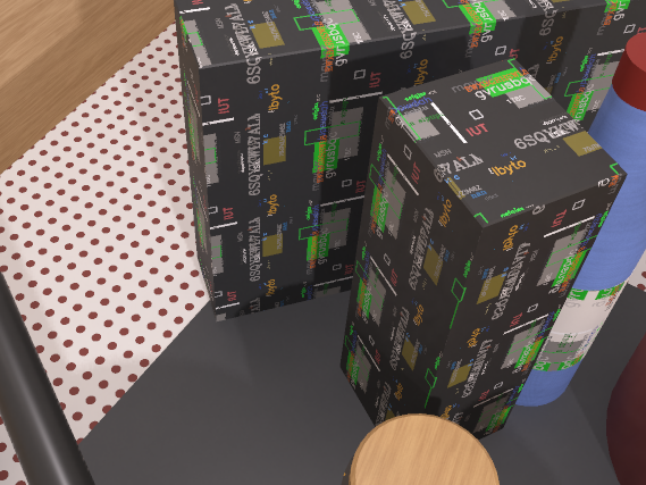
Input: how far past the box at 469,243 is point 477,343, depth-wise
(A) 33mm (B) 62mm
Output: (B)
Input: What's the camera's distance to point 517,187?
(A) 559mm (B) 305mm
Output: (B)
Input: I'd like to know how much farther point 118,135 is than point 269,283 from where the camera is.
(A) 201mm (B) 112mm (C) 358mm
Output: (B)
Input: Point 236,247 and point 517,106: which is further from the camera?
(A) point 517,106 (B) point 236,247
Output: (B)
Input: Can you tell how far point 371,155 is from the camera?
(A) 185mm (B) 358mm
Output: (B)
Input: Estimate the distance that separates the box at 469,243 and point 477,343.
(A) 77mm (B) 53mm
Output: (A)
